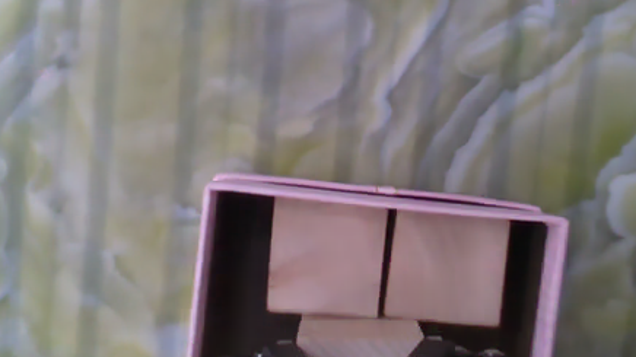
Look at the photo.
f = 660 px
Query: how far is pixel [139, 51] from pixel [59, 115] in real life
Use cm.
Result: 5.9 centimetres
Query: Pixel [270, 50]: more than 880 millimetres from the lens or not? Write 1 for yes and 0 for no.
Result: 0
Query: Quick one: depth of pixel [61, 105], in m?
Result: 0.395 metres
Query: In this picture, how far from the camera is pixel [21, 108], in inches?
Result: 15.6 inches
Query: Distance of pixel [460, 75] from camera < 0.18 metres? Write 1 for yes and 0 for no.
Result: 0
